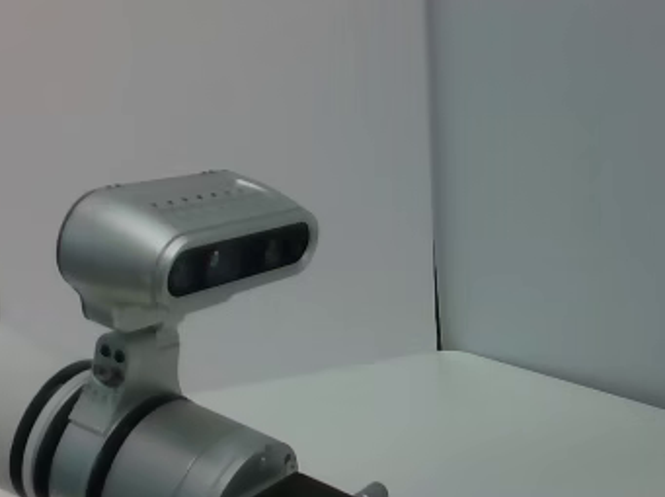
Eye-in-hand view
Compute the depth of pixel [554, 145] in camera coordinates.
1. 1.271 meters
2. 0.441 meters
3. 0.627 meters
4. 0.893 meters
4
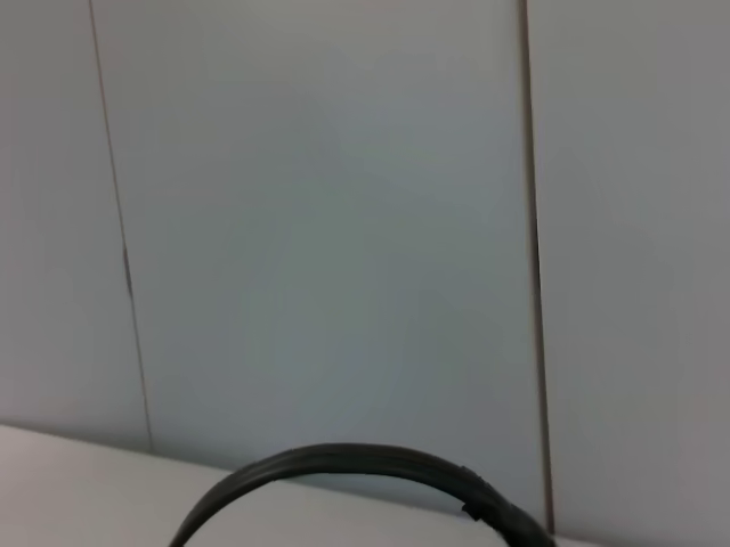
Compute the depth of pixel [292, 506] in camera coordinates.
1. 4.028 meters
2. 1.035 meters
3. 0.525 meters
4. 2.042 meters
3
